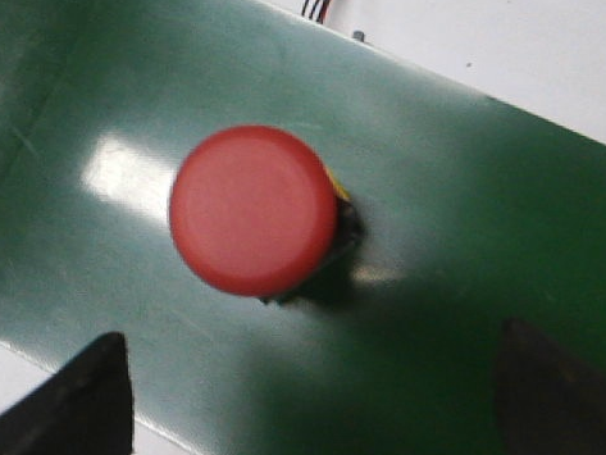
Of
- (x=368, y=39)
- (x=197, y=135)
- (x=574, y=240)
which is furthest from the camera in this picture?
(x=368, y=39)

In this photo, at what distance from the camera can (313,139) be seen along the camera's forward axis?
0.21m

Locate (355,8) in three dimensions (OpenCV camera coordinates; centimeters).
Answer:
(2.4, -9.9, 28.0)

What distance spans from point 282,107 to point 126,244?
0.07 m

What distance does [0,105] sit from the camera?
0.23 meters

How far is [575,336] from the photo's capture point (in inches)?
7.58

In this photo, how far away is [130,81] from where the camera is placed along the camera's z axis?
221mm

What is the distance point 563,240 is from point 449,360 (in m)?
0.05

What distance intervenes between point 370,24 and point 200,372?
168mm

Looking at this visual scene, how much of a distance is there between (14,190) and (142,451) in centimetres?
12.4

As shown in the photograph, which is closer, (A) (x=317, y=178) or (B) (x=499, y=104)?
(A) (x=317, y=178)

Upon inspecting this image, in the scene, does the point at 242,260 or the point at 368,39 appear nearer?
the point at 242,260

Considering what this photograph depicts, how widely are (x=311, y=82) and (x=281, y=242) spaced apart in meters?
0.11

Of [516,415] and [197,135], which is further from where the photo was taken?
[197,135]

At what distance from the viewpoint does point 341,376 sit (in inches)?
7.91

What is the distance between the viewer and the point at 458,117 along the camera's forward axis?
8.03 inches

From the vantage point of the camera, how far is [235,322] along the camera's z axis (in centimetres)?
20.7

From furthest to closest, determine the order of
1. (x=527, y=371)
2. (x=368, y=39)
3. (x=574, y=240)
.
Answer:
(x=368, y=39)
(x=574, y=240)
(x=527, y=371)

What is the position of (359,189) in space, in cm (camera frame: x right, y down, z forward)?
(1.9, -1.3, 20.6)

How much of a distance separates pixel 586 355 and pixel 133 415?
14.0 cm

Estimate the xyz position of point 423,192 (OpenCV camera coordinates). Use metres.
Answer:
(0.039, -0.011, 0.203)

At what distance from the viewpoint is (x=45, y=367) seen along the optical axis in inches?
8.42

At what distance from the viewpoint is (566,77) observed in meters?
0.27
